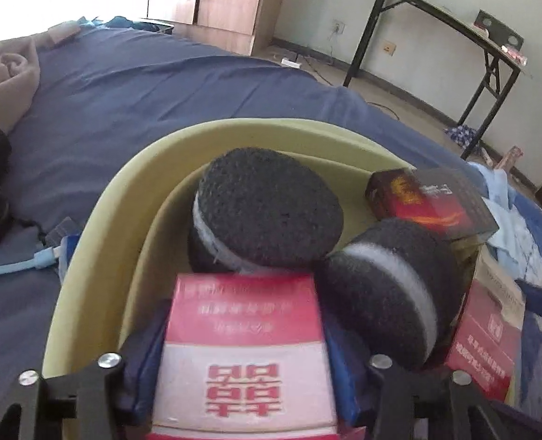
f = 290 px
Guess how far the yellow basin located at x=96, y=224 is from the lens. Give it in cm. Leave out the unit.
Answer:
10.2
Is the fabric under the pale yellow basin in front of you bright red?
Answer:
No, it's dark blue.
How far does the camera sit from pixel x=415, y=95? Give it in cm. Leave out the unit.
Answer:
162.2
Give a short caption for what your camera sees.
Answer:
Boxes and dark round items in a pale yellow basin
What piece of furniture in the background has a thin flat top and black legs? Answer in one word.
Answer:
Table
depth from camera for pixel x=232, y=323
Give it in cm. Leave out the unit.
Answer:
9.0
